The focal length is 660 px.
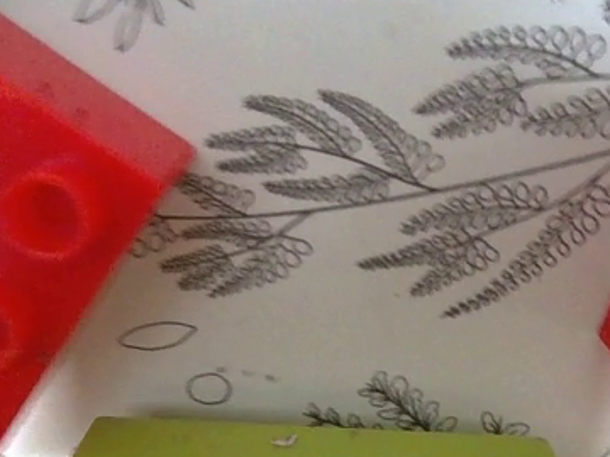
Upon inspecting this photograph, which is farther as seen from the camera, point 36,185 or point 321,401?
point 321,401

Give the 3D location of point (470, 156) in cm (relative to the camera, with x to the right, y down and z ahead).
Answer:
(2.1, -0.9, 8.5)

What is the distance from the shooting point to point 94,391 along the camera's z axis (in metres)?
0.10

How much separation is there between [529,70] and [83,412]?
80mm

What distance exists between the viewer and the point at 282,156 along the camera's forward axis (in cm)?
8.6

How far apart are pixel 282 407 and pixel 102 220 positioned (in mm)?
43

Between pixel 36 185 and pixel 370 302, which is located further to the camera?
pixel 370 302

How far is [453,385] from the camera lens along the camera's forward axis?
0.10 meters

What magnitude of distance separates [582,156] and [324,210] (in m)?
0.03

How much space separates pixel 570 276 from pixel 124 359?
0.06 metres

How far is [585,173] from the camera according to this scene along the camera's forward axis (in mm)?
85

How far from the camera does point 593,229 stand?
3.43 inches

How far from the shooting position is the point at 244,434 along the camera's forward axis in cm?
9.0

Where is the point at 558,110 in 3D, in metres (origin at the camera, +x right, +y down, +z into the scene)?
(0.031, -0.015, 0.083)

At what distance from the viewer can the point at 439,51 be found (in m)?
0.08

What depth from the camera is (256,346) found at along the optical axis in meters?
0.10

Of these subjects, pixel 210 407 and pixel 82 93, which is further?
pixel 210 407

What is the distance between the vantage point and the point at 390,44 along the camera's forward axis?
0.08 m

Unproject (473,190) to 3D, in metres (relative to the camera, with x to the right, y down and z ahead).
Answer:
(0.022, -0.005, 0.086)
